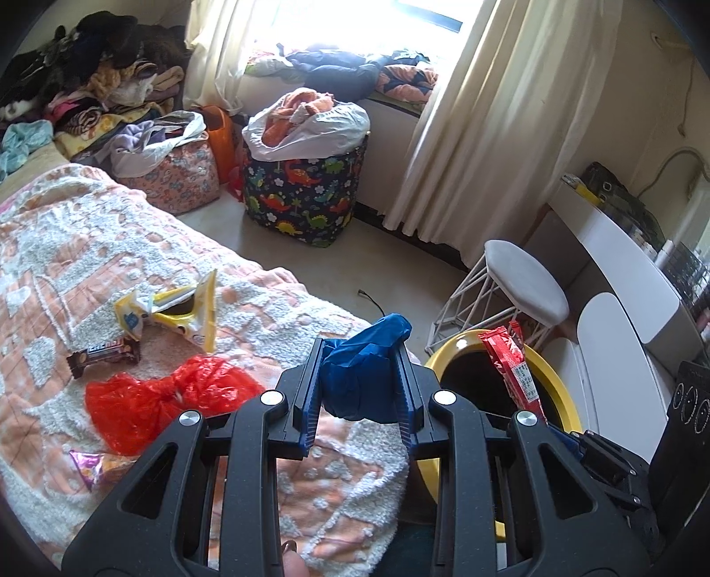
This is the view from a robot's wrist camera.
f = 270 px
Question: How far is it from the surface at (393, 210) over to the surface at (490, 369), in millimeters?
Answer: 996 mm.

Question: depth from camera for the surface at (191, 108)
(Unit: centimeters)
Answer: 110.1 cm.

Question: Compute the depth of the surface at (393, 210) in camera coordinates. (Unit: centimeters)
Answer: 122.1 cm.

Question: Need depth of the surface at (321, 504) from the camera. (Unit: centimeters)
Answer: 15.8 cm.

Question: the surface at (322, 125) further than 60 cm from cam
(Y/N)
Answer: Y.

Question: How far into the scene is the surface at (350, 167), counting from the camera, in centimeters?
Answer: 102.5 cm.

